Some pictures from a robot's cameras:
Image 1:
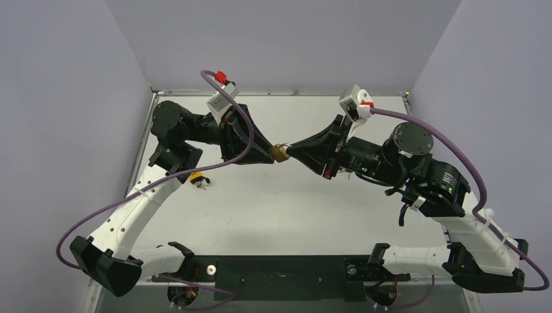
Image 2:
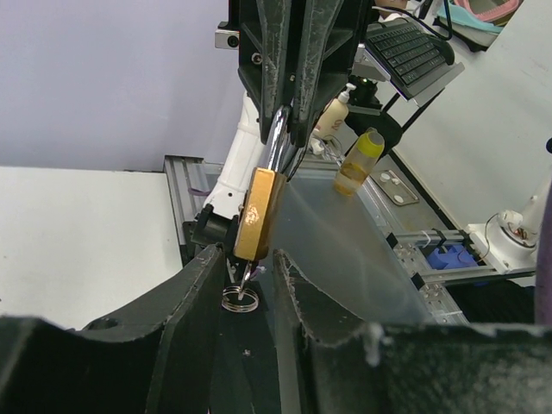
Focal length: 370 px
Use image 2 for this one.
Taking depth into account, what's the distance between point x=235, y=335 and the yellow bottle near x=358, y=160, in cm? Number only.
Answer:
55.6
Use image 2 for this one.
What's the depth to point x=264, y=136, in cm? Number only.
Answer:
13.8
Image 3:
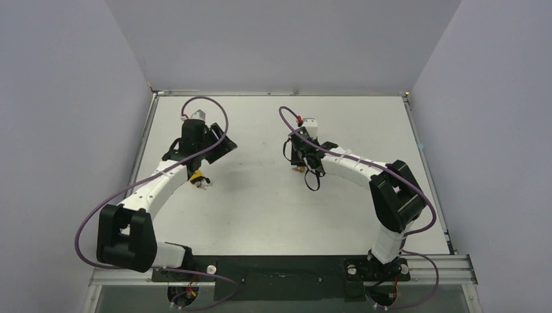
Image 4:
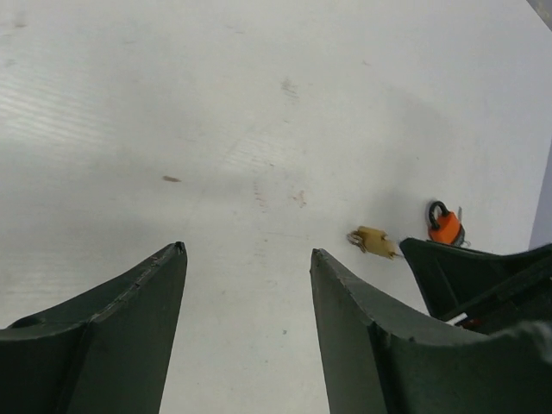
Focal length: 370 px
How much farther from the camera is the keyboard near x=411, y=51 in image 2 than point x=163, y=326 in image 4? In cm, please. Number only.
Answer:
66.1
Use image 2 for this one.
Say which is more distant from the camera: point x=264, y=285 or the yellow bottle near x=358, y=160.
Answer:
yellow bottle near x=358, y=160
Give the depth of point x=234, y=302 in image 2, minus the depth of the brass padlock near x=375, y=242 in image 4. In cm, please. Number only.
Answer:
26.5
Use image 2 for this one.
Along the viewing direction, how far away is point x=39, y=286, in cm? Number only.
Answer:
56.0
